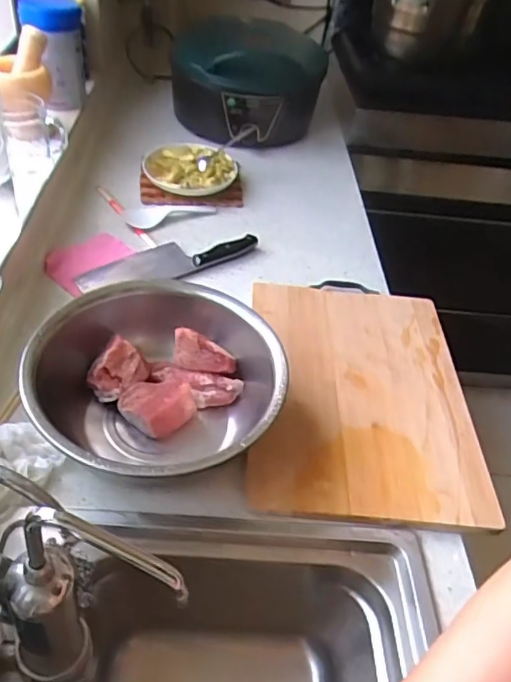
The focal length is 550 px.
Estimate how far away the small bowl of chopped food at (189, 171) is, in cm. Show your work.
Opposite edges: (141, 169), (239, 169)
True size ≈ 18.0 cm
Apparent size = 239 - 141 = 98 px
Depth = focal length * true size / apparent size = 550 * 18.0 / 98 = 101.0 cm
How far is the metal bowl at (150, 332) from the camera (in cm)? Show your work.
Opposite edges: (19, 378), (288, 378)
True size ≈ 30.3 cm
Apparent size = 288 - 19 = 269 px
Depth = focal length * true size / apparent size = 550 * 30.3 / 269 = 62.0 cm
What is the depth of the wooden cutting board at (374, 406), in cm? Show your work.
Opposite edges: (245, 489), (496, 491)
True size ≈ 32.4 cm
Apparent size = sqrt((496 - 245)^2 + (491 - 489)^2) = 251 px
Depth = focal length * true size / apparent size = 550 * 32.4 / 251 = 71.0 cm
